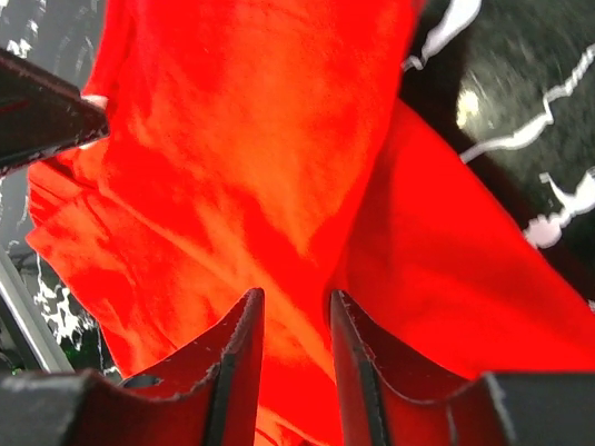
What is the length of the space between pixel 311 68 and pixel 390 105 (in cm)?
2.9

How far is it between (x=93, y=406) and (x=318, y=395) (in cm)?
16.6

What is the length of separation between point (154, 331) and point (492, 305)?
0.622 ft

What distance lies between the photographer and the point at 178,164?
21.1cm

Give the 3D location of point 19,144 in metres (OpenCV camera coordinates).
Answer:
(-0.112, -0.032, 0.177)

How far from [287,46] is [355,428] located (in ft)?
0.39

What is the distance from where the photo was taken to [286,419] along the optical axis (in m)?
0.19

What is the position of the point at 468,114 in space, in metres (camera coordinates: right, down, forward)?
(0.056, -0.036, 0.143)

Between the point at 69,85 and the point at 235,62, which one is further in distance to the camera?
the point at 69,85

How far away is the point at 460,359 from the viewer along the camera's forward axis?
142 millimetres

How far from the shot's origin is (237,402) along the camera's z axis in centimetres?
8.7

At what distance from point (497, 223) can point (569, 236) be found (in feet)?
0.07

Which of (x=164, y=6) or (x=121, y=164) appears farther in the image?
(x=121, y=164)

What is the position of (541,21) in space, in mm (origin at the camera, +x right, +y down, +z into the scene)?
(71, -59, 128)

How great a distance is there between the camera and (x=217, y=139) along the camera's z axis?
0.19 m

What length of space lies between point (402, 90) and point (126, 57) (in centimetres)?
15.6

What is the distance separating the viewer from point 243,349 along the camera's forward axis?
9.5 cm

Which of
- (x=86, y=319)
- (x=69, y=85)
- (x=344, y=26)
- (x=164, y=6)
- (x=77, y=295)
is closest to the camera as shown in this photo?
(x=344, y=26)

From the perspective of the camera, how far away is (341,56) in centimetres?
13.6

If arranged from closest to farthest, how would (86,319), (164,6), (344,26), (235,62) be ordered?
(344,26), (235,62), (164,6), (86,319)

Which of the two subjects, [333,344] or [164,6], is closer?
[333,344]

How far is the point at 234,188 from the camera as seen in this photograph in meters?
0.19

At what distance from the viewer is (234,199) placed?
0.19 meters
